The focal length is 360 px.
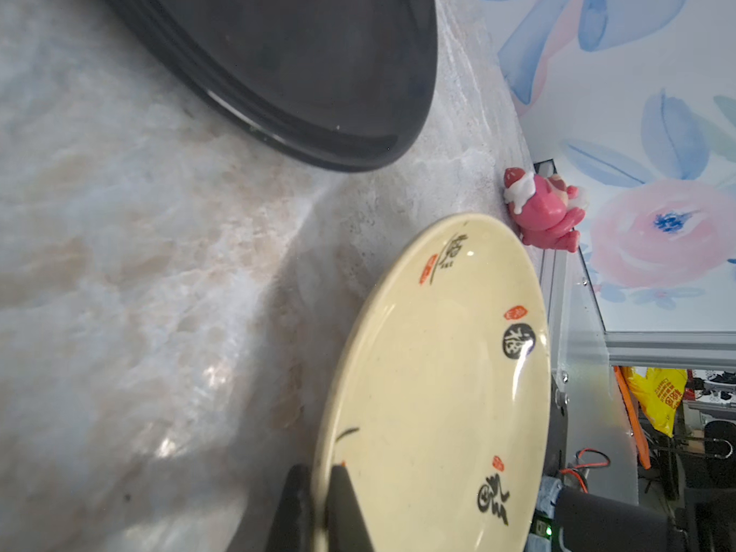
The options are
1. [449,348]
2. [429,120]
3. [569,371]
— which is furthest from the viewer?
[569,371]

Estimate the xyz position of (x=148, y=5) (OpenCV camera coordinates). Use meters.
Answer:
(-0.042, -0.049, 0.064)

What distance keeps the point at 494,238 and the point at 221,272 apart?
0.106m

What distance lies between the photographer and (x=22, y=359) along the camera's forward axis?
5.7cm

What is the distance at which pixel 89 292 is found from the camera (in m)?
0.065

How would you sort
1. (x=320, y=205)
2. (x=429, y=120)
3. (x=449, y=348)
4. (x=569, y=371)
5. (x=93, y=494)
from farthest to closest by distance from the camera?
1. (x=569, y=371)
2. (x=429, y=120)
3. (x=449, y=348)
4. (x=320, y=205)
5. (x=93, y=494)

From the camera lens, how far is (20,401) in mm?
56

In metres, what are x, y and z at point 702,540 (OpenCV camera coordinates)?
(0.155, 0.116, 0.191)

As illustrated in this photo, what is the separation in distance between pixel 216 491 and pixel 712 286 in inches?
21.30

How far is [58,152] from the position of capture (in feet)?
0.206

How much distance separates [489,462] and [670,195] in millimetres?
339

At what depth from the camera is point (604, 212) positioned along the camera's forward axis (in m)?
0.416

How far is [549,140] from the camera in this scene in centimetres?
37.4

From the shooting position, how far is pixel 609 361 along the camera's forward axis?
1.762 feet

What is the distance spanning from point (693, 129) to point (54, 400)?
1.457ft

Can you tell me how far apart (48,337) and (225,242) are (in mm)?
42

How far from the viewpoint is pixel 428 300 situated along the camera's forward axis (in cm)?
14.5

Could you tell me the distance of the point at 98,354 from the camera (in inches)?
2.59

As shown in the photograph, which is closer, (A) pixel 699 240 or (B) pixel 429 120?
(B) pixel 429 120

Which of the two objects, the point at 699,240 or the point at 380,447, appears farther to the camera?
the point at 699,240

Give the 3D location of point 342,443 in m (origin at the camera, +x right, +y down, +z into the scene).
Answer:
(-0.008, 0.047, 0.109)

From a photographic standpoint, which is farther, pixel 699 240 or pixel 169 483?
pixel 699 240

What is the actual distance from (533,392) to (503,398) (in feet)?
0.056
